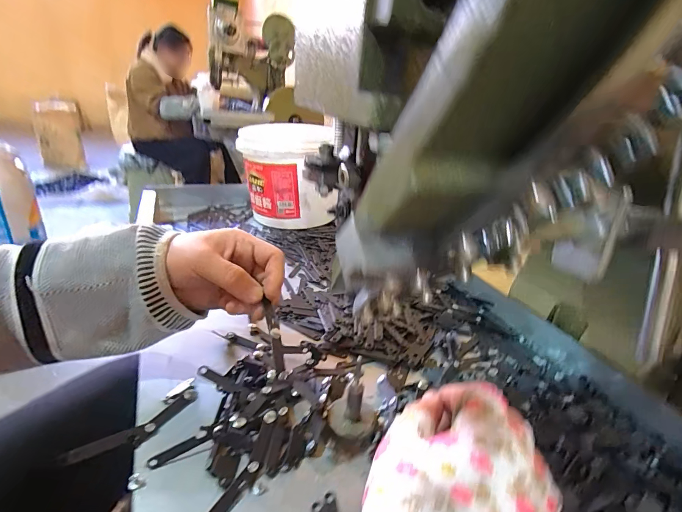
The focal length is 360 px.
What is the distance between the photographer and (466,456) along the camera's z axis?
0.482 feet

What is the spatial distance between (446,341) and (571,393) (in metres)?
0.13

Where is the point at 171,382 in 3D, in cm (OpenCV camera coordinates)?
(-14.9, 11.2, 32.5)

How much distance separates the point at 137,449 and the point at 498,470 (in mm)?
252

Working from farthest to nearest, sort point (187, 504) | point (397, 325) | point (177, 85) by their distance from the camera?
point (177, 85)
point (397, 325)
point (187, 504)

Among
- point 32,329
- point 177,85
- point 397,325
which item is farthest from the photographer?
point 177,85

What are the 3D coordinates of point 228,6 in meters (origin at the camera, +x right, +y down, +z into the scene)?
(-0.616, -1.379, 2.087)

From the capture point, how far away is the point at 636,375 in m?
0.31

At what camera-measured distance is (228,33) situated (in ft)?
7.03

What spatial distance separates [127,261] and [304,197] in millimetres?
369

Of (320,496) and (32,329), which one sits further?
(32,329)

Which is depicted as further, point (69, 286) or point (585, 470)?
point (69, 286)

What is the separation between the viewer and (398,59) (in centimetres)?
13.9

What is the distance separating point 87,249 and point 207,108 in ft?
6.74

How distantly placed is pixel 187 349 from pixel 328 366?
14.0cm

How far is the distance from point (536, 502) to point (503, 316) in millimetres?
316

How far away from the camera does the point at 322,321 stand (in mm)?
409

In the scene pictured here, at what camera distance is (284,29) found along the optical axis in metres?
2.16

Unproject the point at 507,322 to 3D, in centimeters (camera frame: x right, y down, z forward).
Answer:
(20.5, 8.2, 43.0)

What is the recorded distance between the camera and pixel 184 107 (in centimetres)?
225.5

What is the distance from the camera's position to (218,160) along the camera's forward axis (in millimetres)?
2627

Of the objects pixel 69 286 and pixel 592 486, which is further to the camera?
pixel 69 286

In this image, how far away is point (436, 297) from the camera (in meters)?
0.46
